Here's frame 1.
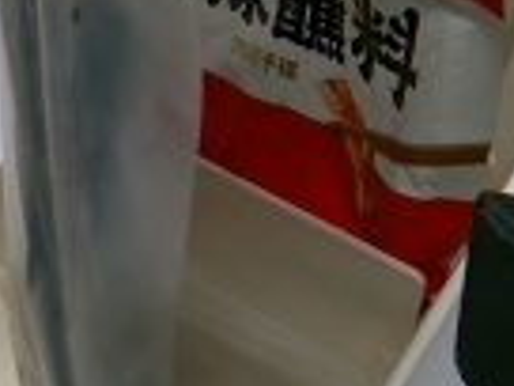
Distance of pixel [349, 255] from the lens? 9.7in
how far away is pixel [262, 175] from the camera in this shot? 10.4in
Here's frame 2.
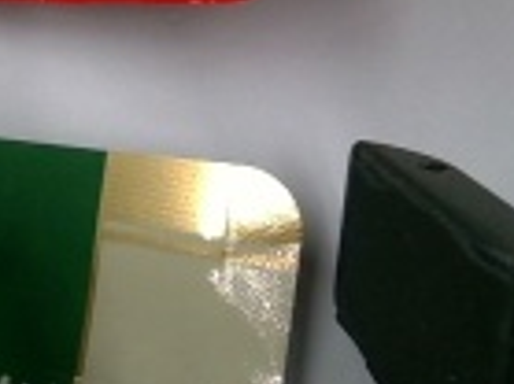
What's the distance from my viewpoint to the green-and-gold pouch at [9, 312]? 4.2in
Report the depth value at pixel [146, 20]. 5.0in
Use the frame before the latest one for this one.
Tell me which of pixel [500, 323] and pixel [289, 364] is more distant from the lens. Pixel [289, 364]
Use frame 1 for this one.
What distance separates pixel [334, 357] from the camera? 10.7in
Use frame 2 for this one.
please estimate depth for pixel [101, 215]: 4.3in
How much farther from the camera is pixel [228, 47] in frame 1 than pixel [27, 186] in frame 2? 5.6in
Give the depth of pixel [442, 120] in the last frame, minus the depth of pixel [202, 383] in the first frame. -5.6in
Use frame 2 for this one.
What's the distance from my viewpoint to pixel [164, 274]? 4.2in
